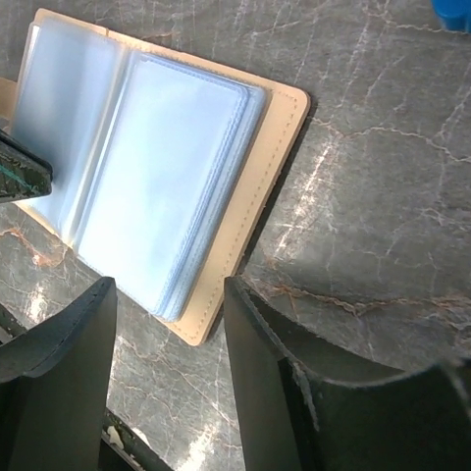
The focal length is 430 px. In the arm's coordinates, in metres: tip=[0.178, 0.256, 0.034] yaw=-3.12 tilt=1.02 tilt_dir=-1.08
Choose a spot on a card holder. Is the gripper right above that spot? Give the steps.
Card holder: pixel (136, 122)
Spot straight below the gripper: (199, 280)
Offset right in the image ≈ -0.029 m
Offset up in the image ≈ 0.065 m
Image right, in the arm's axes = (cos(yaw), sin(yaw)) = (cos(-3.12), sin(-3.12)) = (-1.000, -0.022)
Image up, in the arm's axes = (-sin(yaw), cos(yaw)) = (0.022, -1.000)
Move = offset right × image right + offset up × image up = -0.029 × (-1.000, -0.022) + 0.065 × (0.022, -1.000) = (0.030, -0.064) m
Goal = tip + move = (0.178, 0.256) + (0.030, -0.064) = (0.208, 0.192) m
Distance to move = √(0.030² + (-0.064)²) = 0.071 m
Lined up (within 0.02 m)? 0.071 ≥ 0.02, so no
